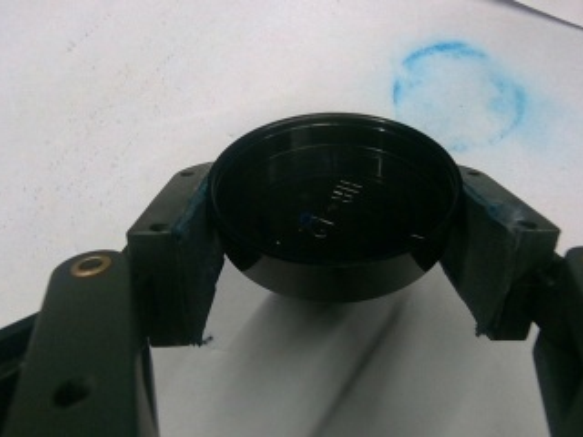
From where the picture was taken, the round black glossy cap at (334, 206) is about 0.095 metres away.
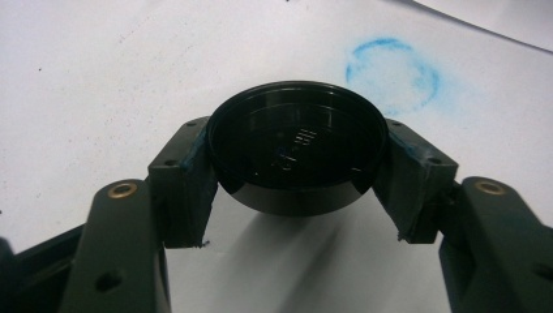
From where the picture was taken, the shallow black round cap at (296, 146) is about 0.097 metres away.
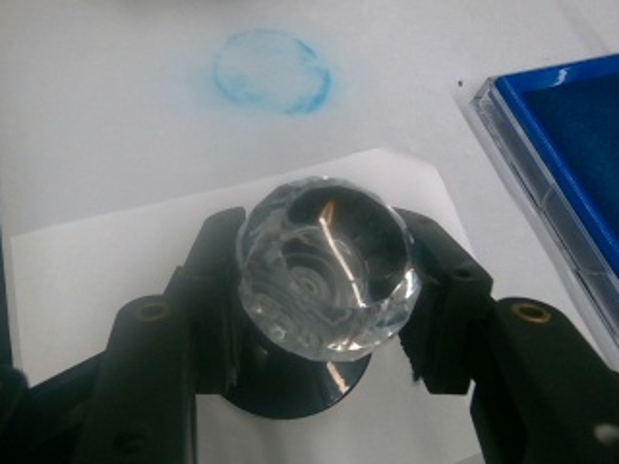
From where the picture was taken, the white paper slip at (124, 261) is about 0.131 metres away.
